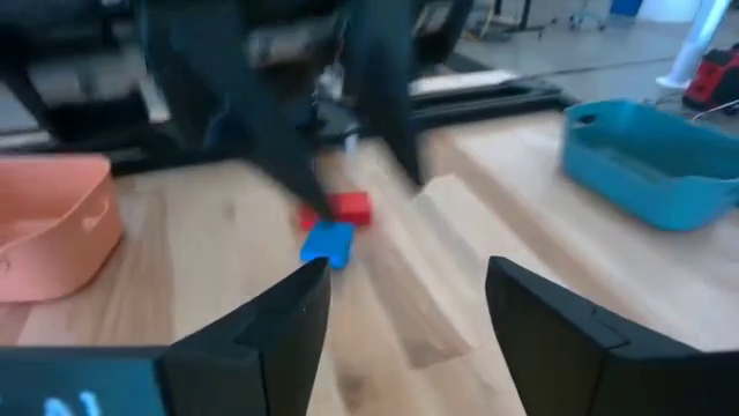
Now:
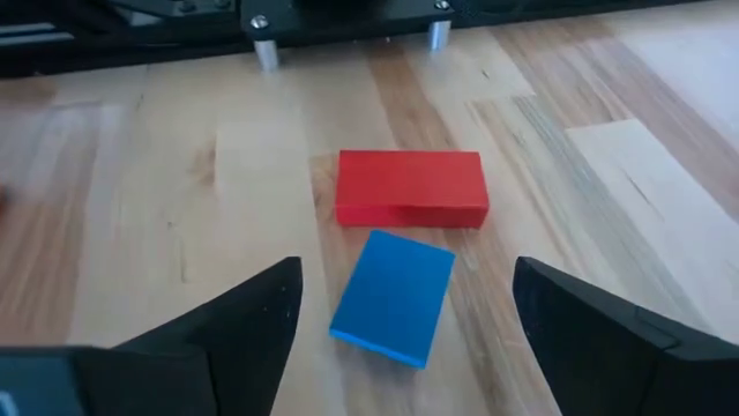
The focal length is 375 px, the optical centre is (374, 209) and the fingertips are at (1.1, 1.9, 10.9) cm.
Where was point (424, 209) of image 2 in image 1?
[341, 215]
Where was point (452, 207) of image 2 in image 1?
[354, 212]
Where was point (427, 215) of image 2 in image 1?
[343, 217]
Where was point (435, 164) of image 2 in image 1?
[348, 198]
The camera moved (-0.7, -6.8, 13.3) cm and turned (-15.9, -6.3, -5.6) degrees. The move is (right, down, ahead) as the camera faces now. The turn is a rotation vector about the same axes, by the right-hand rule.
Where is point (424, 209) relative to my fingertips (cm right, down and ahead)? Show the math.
Same point in image 1: (341, 215)
Lens distortion: small
With the camera's turn undone = (341, 215) rotated by (15.9, 6.3, 5.6) degrees = (387, 108)
Disparity in y = 108 - 209 = -101 px
Pixels from centre = 108 - 209 = -101 px
Depth = (focal length * move down - pixels from centre * move ahead) / disparity = (375 * (-6.8) - (-101) * 13.3) / (-101) = (-2550 - (-1343.3)) / (-101) = -1206.7 / (-101) = 11.9 cm
Right of the camera = (x - centre x) * depth / focal length = (424 - 374) * 11.9 / 375 = 1.6 cm
Down from the camera = (y - centre y) * depth / focal length = (209 - 209) * 11.9 / 375 = 0.0 cm
Offset = (right, down, depth) - fingertips = (1.6, 0.0, 11.9) - (1.1, 1.9, 10.9) = (0.5, -1.9, 1.0) cm
Between the fingers? no
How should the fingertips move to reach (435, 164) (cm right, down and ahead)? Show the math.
Same point in image 1: (348, 198)
Lens distortion: small
With the camera's turn undone = (348, 198) rotated by (15.9, 6.3, 5.6) degrees = (396, 90)
Disparity in y = 90 - 164 = -74 px
Pixels from centre = 90 - 209 = -119 px
Depth = (focal length * move down - pixels from centre * move ahead) / disparity = (375 * (-6.8) - (-119) * 13.3) / (-74) = (-2550 - (-1582.7)) / (-74) = -967.3 / (-74) = 13.1 cm
Right of the camera = (x - centre x) * depth / focal length = (435 - 374) * 13.1 / 375 = 2.1 cm
Down from the camera = (y - centre y) * depth / focal length = (164 - 209) * 13.1 / 375 = -1.6 cm
Offset = (right, down, depth) - fingertips = (2.1, -1.6, 13.1) - (1.1, 1.9, 10.9) = (1.0, -3.5, 2.2) cm
Between the fingers? no
